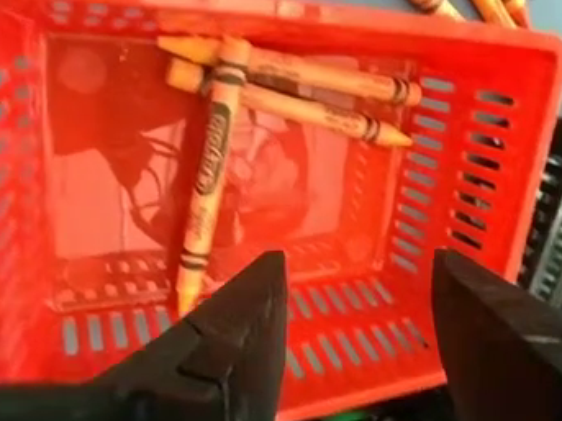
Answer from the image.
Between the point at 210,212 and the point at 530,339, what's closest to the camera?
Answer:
the point at 530,339
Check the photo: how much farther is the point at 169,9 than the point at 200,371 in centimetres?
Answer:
4.5 centimetres
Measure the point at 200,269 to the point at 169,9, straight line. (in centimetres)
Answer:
8.7 centimetres
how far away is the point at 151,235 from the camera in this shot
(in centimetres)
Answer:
17.8 centimetres
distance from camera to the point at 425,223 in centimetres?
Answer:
19.2 centimetres
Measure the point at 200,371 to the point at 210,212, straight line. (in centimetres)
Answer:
10.6 centimetres
